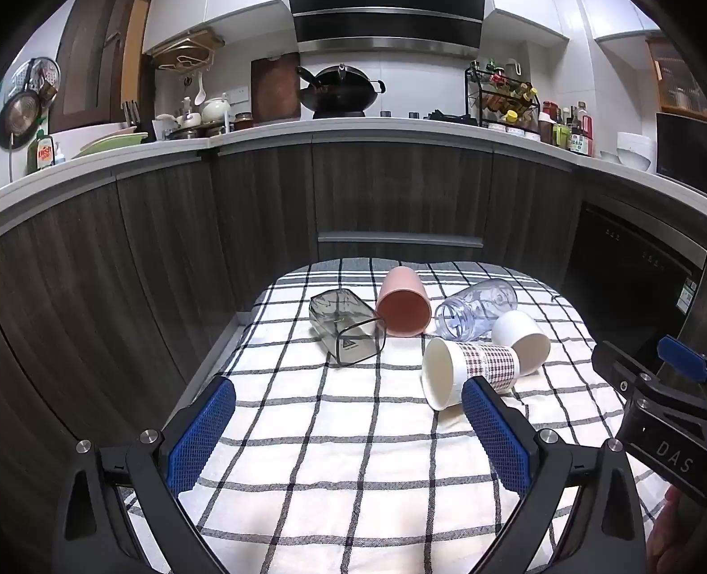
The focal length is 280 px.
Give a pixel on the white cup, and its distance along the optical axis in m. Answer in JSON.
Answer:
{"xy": [522, 339], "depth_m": 0.264}

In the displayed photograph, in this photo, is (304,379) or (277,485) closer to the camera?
(277,485)

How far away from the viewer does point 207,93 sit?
1.093 metres

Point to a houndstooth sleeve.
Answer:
(468, 371)

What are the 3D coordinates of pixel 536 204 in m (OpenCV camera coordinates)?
(0.669, -0.311, 0.808)

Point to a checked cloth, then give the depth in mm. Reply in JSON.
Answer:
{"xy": [352, 444], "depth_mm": 223}

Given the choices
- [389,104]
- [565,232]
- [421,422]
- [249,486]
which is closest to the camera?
[249,486]

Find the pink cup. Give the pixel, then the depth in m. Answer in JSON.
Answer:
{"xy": [403, 304], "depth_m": 0.353}

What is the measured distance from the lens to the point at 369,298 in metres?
0.460

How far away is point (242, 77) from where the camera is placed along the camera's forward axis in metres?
1.081

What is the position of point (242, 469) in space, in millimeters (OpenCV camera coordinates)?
(-100, 162, 191)

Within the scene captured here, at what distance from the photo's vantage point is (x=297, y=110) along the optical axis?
3.892 feet

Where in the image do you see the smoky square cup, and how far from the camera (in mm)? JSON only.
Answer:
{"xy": [345, 326], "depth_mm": 297}

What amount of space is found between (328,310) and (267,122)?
1.332m

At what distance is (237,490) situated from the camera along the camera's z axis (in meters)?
0.171

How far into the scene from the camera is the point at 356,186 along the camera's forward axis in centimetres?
85.8

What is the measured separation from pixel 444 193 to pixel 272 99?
1.039 m

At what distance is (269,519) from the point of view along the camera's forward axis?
0.151 m

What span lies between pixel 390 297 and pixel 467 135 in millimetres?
691

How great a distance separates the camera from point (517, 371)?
0.247m

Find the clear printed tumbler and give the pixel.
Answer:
[477, 310]

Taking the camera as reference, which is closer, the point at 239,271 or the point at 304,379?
the point at 304,379

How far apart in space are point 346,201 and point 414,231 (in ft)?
0.829
